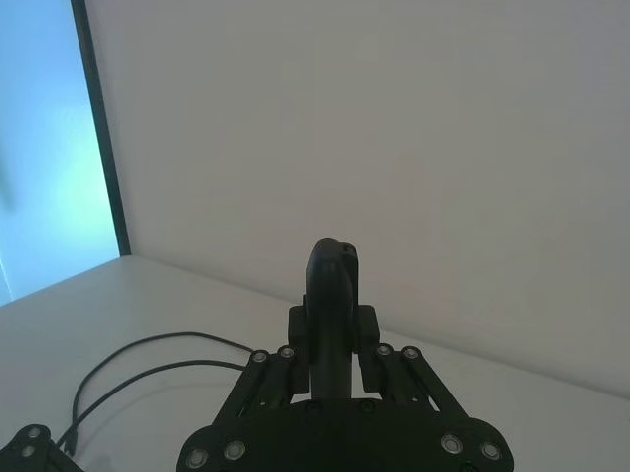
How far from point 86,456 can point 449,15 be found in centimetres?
60.2

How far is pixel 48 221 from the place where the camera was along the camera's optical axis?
3.003ft

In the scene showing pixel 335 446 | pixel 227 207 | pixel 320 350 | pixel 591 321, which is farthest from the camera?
pixel 227 207

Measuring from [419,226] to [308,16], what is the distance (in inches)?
12.09

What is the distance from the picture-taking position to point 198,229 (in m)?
0.719

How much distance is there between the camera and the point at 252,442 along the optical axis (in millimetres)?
105

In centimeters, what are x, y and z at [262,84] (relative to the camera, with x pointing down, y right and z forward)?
(-21.5, -7.4, 55.4)

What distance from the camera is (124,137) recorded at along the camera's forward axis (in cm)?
71.3

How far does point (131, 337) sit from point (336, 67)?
47.1 cm

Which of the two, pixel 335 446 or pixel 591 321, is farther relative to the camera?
pixel 591 321

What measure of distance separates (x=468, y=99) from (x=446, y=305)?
27.9 centimetres

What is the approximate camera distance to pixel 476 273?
1.706 ft

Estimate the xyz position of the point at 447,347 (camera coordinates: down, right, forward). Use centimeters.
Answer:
(16.4, 19.6, 57.4)

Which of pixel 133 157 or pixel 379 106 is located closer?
pixel 379 106

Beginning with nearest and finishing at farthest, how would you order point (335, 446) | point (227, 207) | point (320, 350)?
point (335, 446) < point (320, 350) < point (227, 207)

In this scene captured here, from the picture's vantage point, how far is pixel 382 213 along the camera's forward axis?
54.7cm

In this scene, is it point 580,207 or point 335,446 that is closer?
point 335,446

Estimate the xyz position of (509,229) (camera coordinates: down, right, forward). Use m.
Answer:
(-0.009, 0.240, 0.480)

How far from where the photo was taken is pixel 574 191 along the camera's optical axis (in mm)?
434

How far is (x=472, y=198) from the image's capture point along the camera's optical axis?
0.485 metres

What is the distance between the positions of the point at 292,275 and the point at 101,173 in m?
0.435

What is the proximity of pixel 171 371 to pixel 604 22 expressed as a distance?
612 millimetres

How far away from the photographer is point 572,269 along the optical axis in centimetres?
46.6
